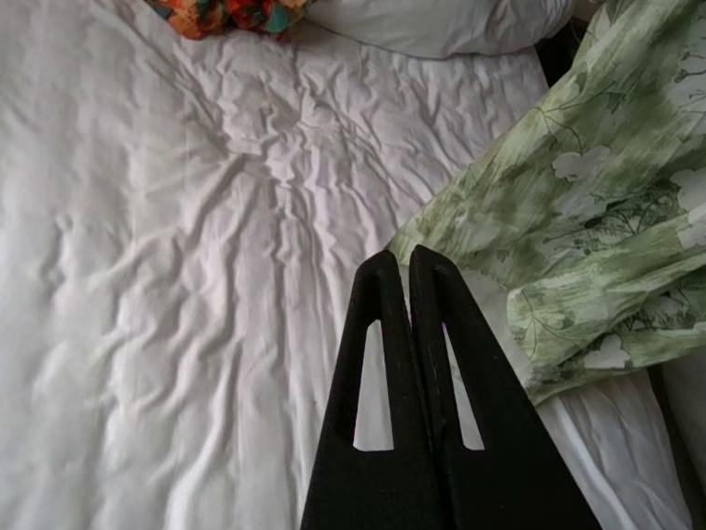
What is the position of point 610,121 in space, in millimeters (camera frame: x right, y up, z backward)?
(204, 114, -475)

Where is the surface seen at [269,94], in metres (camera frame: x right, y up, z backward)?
(-0.126, 0.257, -0.906)

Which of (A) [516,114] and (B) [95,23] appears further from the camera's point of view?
(A) [516,114]

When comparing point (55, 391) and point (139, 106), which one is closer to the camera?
point (55, 391)

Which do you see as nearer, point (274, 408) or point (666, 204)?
point (666, 204)

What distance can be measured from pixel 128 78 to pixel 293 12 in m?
0.273

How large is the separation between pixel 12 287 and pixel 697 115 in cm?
62.3

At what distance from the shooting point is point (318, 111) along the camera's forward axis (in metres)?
0.933

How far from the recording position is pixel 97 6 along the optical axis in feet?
2.733

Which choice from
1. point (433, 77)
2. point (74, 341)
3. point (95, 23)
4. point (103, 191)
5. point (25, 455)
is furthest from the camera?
point (433, 77)

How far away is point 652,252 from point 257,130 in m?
0.552

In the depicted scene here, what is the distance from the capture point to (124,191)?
0.700 meters

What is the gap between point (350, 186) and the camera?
87.1 centimetres

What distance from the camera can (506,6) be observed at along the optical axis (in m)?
1.145

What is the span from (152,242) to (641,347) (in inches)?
21.55

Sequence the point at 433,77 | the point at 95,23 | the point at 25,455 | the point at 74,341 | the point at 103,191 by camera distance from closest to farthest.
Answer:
the point at 25,455 < the point at 74,341 < the point at 103,191 < the point at 95,23 < the point at 433,77

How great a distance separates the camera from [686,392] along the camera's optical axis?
1.415m

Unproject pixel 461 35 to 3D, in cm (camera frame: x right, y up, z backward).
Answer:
(19.9, 41.9, -110.4)

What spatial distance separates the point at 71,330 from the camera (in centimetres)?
58.5

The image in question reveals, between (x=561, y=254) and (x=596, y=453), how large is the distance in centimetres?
32.8

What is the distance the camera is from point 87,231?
2.135 feet

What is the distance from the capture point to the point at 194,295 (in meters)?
0.668

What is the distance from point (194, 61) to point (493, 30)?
1.921ft
